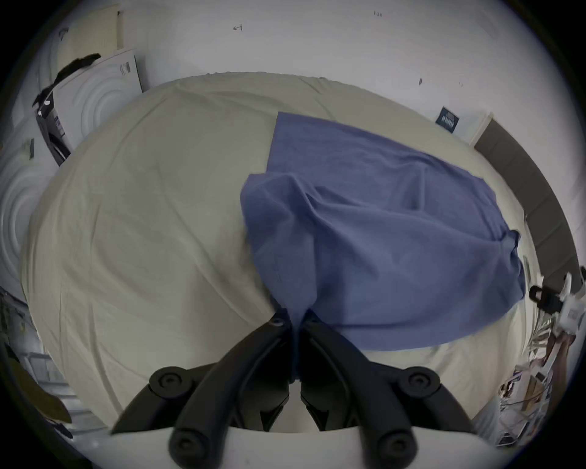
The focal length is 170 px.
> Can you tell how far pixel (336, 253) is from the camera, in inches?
~6.2 inches
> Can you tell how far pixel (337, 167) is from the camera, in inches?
~8.6 inches
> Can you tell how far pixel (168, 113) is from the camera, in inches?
~10.3 inches
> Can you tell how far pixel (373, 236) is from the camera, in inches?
~6.7 inches
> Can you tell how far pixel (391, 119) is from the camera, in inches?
~14.8 inches
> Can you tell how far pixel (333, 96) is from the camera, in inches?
~15.6 inches
